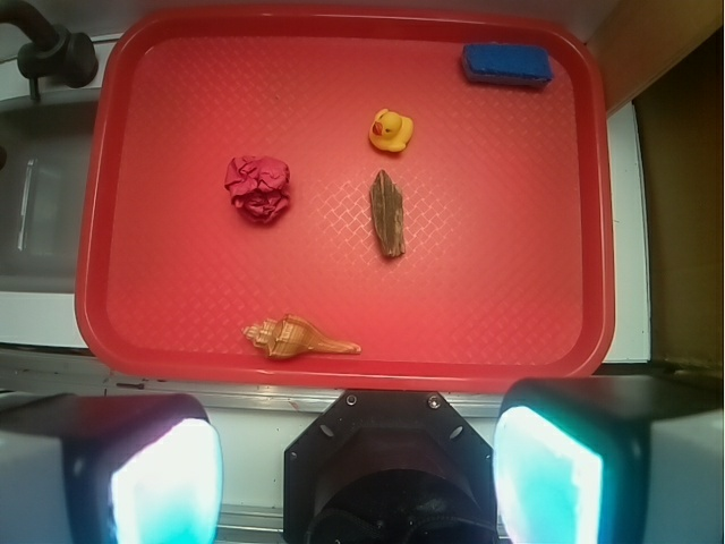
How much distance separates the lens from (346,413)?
266 mm

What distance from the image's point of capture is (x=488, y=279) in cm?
29.1

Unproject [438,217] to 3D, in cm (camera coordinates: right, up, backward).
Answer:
(7.5, 4.8, -29.6)

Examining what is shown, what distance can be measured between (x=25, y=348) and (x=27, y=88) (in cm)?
24.1

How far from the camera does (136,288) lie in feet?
0.951

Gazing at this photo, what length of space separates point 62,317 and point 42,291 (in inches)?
1.21

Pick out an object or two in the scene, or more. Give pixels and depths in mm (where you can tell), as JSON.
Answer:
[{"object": "shell", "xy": [297, 338]}, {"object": "paper ball", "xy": [258, 188]}, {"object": "wood chip", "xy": [389, 212], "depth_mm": 285}, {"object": "duck", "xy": [391, 130]}, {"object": "sponge", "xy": [506, 64], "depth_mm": 296}]

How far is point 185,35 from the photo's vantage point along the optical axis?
31.0 cm

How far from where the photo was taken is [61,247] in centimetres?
30.4

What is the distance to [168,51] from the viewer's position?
1.014 ft

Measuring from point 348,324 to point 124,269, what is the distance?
18.4 cm

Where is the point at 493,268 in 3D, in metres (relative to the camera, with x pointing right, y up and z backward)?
(0.117, 0.007, -0.292)

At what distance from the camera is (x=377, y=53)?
310mm

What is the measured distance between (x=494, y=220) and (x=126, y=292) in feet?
0.978

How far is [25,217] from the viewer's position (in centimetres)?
30.7
